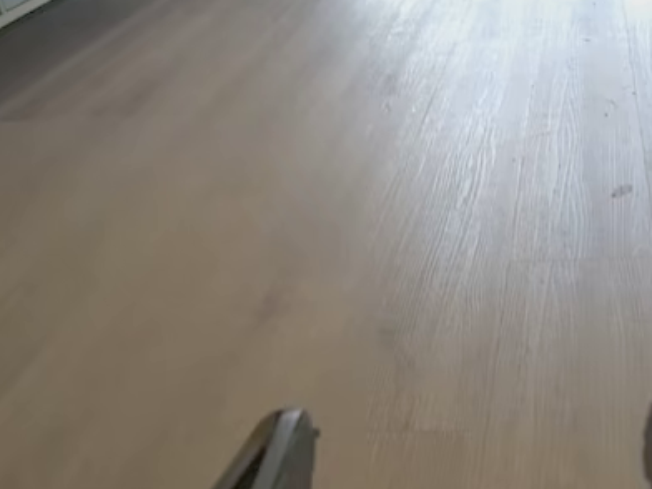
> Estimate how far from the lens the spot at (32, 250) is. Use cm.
The spot at (32, 250) sits about 126.0 centimetres away.
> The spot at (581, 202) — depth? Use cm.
It's roughly 105.7 centimetres from the lens.
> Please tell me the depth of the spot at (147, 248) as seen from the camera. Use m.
Roughly 1.195 metres.
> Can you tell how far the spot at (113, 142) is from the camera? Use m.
1.566 metres.
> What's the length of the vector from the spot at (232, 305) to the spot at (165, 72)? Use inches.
It's about 38.2 inches.
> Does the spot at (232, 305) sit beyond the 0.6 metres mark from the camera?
Yes
